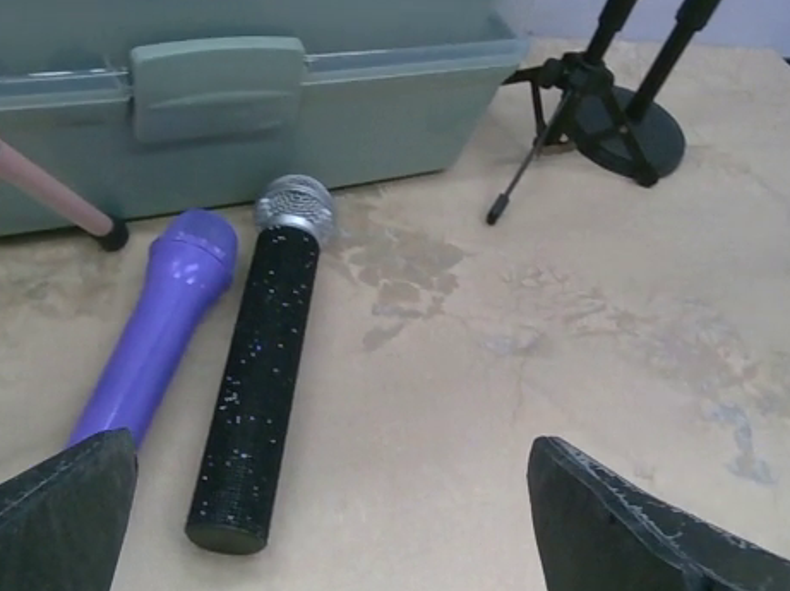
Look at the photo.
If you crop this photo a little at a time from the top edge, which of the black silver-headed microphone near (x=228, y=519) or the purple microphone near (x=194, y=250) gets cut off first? The purple microphone.
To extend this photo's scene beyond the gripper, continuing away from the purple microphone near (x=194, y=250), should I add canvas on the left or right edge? Right.
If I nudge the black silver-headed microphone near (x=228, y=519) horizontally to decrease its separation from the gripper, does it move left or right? Right.
